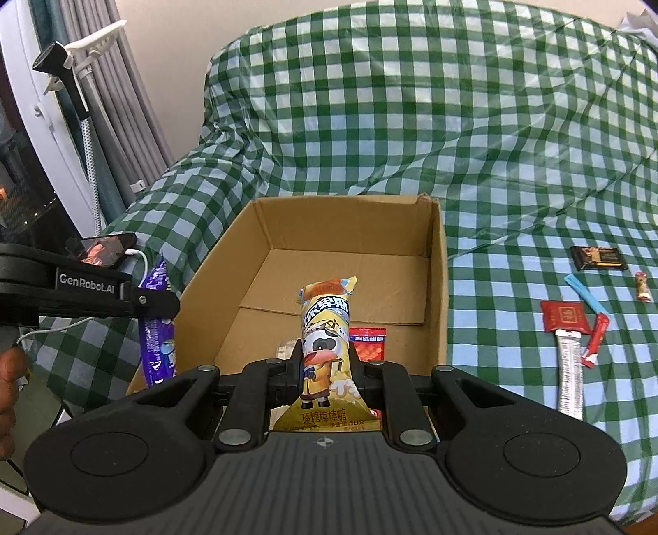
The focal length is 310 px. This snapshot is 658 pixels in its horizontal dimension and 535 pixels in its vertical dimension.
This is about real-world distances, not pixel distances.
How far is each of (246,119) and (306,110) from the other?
0.492ft

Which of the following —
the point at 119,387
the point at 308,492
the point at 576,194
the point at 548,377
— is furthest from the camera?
the point at 576,194

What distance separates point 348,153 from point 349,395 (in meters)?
0.613

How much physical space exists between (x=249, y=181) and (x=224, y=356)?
15.97 inches

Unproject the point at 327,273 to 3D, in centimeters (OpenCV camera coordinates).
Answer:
(0.2, -0.2, 46.5)

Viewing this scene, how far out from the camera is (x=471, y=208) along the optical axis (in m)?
0.519

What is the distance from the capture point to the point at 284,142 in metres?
0.646

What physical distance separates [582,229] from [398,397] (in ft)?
2.026

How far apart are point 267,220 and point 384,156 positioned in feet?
0.961

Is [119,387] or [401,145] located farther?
[401,145]

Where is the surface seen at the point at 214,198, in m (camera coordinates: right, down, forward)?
(-0.216, -0.147, 0.554)

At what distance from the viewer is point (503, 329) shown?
1.188ft

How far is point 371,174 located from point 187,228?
1.229 ft

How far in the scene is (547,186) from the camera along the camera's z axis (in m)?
0.466

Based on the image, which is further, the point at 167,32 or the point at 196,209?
the point at 167,32

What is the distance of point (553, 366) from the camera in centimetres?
30.0

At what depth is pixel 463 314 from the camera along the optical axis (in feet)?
1.301

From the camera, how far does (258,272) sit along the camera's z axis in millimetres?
490

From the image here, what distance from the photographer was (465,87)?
48.7cm

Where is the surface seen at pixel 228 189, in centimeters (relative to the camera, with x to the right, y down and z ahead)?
(-20.1, -17.5, 59.1)

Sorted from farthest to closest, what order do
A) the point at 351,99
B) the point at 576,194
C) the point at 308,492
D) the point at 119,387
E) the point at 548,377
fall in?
1. the point at 351,99
2. the point at 576,194
3. the point at 119,387
4. the point at 548,377
5. the point at 308,492

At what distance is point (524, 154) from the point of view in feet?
1.542

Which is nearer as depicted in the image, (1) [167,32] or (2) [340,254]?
(2) [340,254]
